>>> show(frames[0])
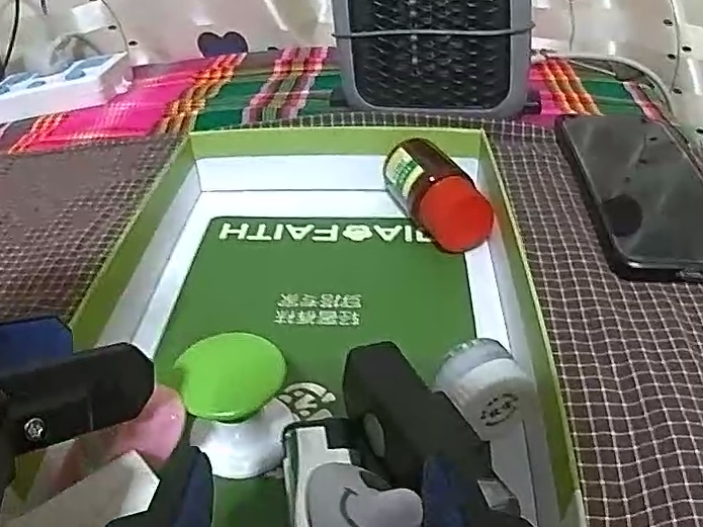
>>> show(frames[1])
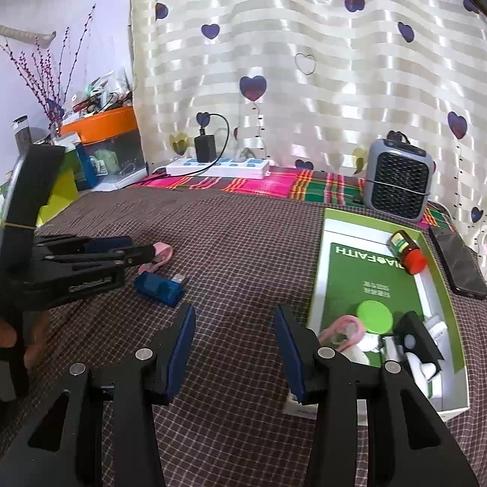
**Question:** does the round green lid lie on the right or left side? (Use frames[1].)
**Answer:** right

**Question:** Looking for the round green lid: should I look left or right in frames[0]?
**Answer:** left

